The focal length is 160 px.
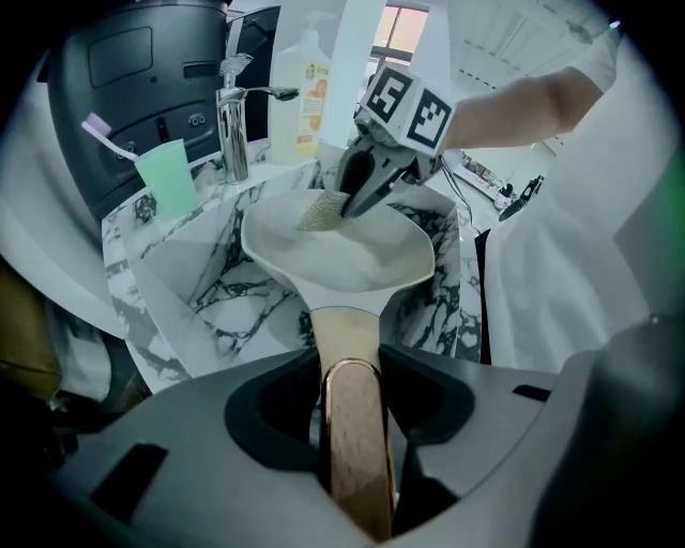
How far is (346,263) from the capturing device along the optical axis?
0.331 metres

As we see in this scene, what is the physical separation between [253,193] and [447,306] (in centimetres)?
32.0

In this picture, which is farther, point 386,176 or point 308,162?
point 308,162

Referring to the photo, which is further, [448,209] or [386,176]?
[448,209]

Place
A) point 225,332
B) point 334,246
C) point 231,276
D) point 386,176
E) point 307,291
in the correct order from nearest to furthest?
point 307,291, point 386,176, point 225,332, point 231,276, point 334,246

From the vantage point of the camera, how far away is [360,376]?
0.267 feet

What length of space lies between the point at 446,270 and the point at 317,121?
0.363m

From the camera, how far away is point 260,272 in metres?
0.286

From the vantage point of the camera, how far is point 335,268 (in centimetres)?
32.0

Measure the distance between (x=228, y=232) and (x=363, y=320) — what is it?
25.8 cm

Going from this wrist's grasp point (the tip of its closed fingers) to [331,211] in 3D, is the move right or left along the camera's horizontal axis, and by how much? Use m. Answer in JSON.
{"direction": "left", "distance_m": 0.027}

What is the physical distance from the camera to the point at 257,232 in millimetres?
240

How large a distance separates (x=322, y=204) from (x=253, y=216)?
0.395ft

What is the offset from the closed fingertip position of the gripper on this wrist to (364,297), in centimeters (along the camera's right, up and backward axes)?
(1.0, 2.9, -3.4)

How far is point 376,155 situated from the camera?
0.177 m

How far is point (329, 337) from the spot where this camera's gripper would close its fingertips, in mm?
21

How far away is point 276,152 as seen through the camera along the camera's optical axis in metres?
0.277

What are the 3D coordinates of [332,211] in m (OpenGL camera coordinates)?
(-0.017, 0.084, -0.222)

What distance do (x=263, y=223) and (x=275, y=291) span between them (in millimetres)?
122

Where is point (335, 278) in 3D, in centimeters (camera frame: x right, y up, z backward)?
(-1.7, -1.6, -30.5)

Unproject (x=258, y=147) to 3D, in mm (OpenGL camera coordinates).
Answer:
(-177, 254, -263)

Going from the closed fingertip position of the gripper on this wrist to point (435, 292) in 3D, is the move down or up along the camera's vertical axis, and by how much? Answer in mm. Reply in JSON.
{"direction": "up", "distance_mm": 25}

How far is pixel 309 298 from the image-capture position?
130mm

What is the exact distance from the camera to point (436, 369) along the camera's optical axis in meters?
0.052

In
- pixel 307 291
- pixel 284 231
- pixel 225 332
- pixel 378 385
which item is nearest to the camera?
pixel 378 385

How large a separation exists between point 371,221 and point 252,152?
0.295 m

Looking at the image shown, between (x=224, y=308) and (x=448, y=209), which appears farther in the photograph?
(x=448, y=209)
